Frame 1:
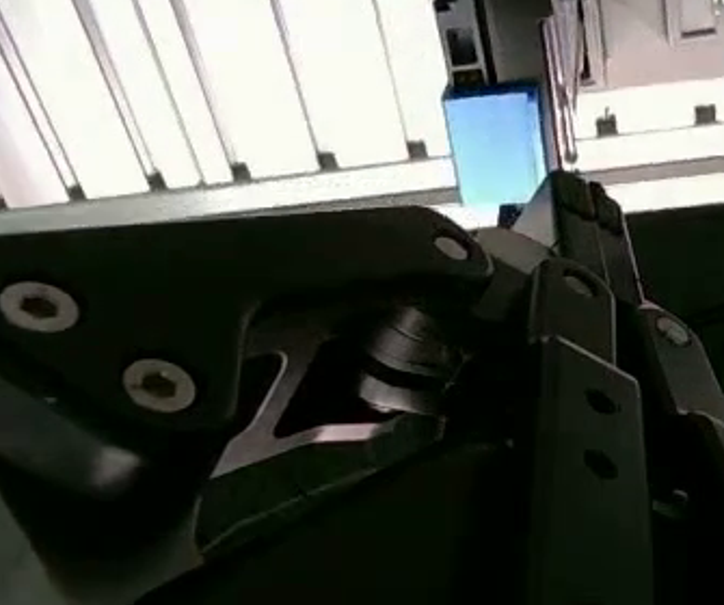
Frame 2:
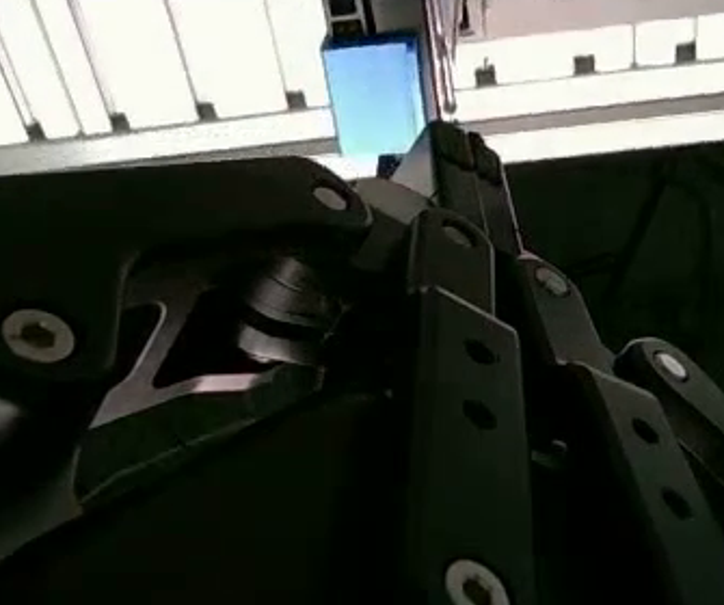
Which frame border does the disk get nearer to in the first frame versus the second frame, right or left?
Right
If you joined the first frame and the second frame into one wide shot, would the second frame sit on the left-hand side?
No
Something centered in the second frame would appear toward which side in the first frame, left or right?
Right
